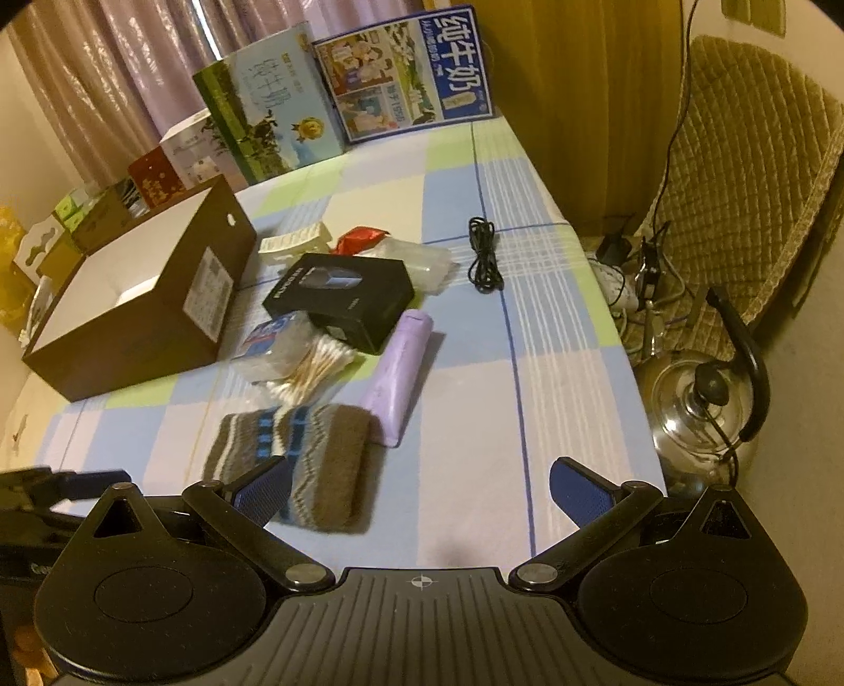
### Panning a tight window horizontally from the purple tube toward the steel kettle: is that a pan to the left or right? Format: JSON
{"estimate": "right"}

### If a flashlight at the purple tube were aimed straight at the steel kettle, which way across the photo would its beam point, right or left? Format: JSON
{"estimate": "right"}

